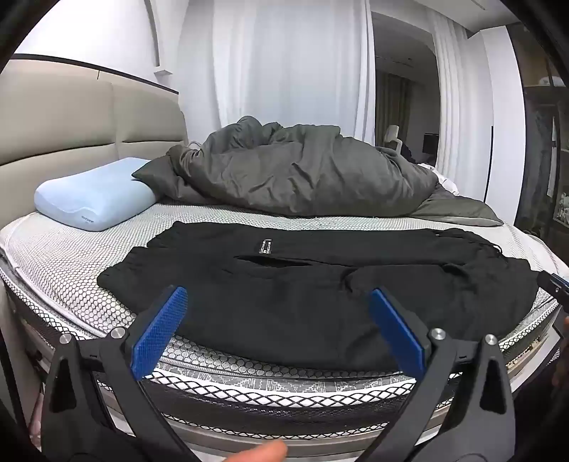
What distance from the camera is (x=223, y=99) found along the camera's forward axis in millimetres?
1855

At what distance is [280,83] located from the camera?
6.103 feet

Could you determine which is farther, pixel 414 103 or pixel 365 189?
pixel 414 103

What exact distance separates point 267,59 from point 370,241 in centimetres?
218.0

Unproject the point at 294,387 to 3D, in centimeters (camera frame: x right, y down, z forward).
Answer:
(1.5, 16.5, 18.3)

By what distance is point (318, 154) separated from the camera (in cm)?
74.0

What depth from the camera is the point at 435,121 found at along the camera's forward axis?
2.76 meters

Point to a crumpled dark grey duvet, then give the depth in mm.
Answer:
[302, 171], 733 mm

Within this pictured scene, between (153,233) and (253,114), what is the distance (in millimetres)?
1893

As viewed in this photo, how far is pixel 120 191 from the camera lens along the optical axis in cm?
57.8

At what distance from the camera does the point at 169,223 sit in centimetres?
59.6

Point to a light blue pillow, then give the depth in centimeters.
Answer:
(96, 195), 48.6 centimeters

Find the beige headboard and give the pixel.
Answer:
[71,117]

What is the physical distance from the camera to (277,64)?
177.4 cm

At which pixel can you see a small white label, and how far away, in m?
(265,246), 0.455 m

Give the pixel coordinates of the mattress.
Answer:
(64, 256)

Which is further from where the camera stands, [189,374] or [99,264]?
[99,264]

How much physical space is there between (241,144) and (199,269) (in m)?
0.73

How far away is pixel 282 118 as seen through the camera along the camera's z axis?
6.594 ft

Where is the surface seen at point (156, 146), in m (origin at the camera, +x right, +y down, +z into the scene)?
(-0.869, -0.574, 1.286)

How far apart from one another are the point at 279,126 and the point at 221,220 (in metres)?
0.75
